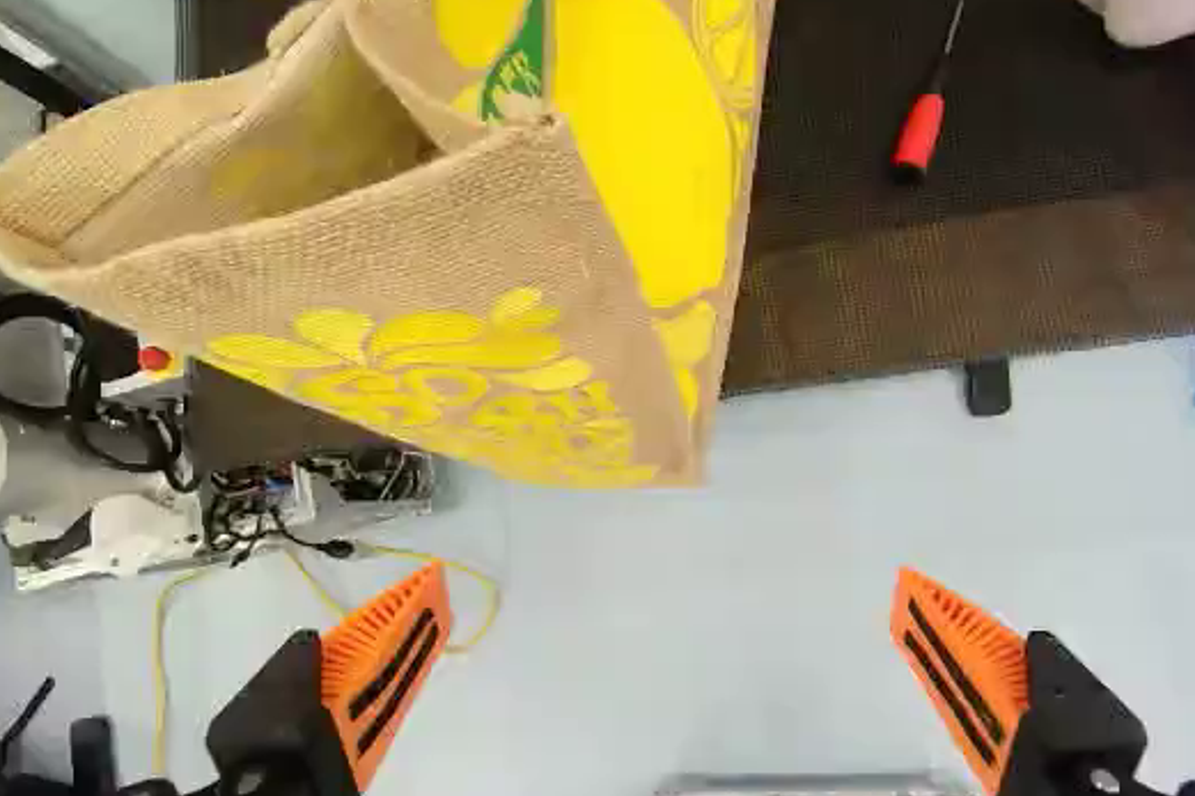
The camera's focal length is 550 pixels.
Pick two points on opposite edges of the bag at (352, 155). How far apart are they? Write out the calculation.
Actual size: about 37.5 cm
Edges: (68, 121), (746, 202)
Apparent size = sqrt((746 - 68)^2 + (202 - 121)^2) = 683 px
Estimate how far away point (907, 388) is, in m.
1.05
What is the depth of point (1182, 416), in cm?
99.4
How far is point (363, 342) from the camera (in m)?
0.19
